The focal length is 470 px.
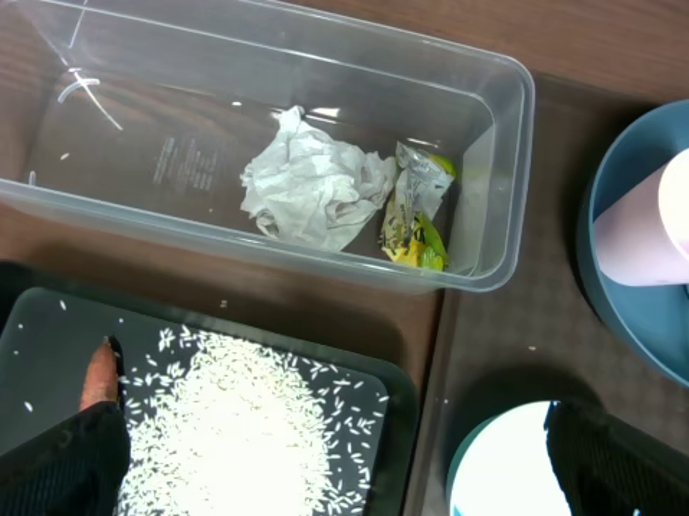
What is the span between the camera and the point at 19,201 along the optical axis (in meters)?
0.291

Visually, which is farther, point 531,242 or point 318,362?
point 531,242

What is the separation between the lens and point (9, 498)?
0.061 metres

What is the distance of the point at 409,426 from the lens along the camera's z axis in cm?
28.5

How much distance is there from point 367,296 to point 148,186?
0.550 ft

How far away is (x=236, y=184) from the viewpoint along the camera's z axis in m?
0.323

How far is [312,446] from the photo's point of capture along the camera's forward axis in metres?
0.290

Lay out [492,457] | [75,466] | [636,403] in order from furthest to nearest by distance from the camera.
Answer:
1. [636,403]
2. [492,457]
3. [75,466]

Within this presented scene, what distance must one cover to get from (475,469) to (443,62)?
247 mm

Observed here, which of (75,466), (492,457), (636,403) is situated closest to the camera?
(75,466)

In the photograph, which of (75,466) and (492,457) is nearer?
(75,466)

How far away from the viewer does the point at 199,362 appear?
0.966 feet

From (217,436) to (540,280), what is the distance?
239 mm

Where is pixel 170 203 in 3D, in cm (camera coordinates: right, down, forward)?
(-11.9, -3.7, 31.6)

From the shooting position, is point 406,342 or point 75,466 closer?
point 75,466

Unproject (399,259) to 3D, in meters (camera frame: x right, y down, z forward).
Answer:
(0.035, 0.001, 0.303)

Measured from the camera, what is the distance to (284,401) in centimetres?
29.4

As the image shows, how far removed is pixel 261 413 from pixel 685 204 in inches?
11.34

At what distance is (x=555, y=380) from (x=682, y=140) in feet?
0.655

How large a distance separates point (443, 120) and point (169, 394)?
0.822 ft

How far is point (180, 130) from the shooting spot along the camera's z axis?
32.8 centimetres

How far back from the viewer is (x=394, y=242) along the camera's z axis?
29.2 centimetres

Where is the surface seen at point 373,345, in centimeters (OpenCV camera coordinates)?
(1.9, 5.8, 31.1)
